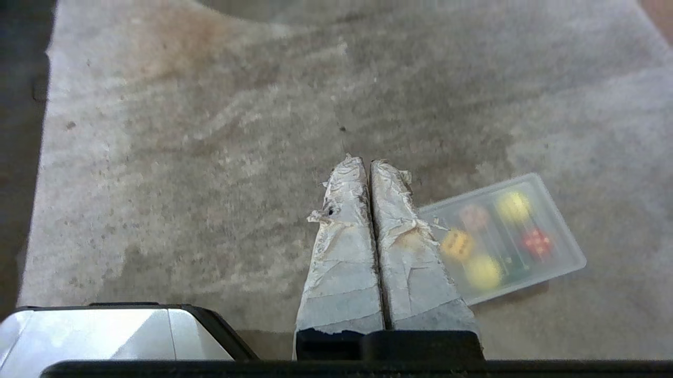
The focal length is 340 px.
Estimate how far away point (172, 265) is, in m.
0.705
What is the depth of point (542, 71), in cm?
80.0
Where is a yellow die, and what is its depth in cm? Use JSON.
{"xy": [456, 243], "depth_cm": 62.9}
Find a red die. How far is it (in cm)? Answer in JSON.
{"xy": [536, 240], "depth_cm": 62.0}
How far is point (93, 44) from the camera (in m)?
0.928
